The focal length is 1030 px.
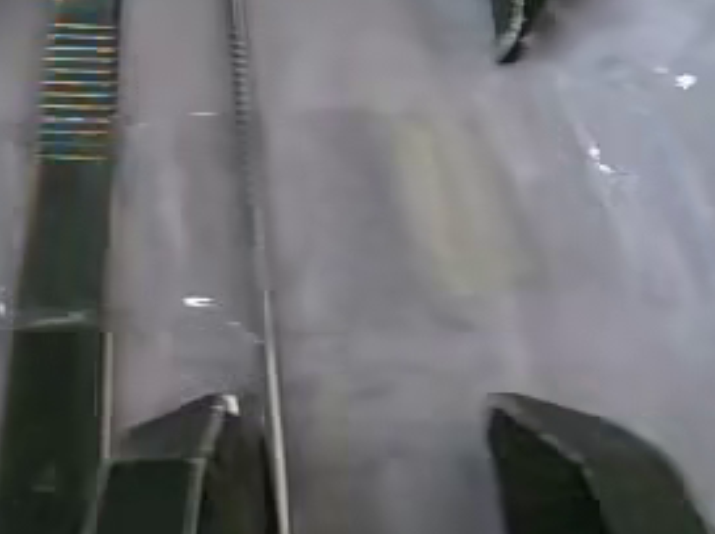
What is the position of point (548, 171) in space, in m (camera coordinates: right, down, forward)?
(0.024, -0.012, 0.133)

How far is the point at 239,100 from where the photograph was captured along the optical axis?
133 millimetres

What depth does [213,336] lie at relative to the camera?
0.11 m

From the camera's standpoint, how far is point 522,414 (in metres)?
0.09

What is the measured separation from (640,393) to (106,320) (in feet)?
0.19

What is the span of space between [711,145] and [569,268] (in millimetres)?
25

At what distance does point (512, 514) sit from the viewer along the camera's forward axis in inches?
3.59

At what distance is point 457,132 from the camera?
13.6 cm

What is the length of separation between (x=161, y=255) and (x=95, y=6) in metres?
0.04

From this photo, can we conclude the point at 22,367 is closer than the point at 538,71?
Yes

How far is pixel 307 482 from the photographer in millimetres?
103

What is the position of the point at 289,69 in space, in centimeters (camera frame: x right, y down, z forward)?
(-0.9, -2.6, 13.8)

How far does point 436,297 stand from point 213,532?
4.9 cm

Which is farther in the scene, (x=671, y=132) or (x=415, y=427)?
(x=671, y=132)

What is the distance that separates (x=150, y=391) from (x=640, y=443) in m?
0.05

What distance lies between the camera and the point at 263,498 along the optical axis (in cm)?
10.0

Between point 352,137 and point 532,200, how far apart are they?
2.4 cm

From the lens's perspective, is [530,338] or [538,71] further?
[538,71]

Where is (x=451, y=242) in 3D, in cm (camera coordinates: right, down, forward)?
(1.1, -0.3, 12.5)

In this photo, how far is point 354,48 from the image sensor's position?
0.14 m

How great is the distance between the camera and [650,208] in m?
0.13
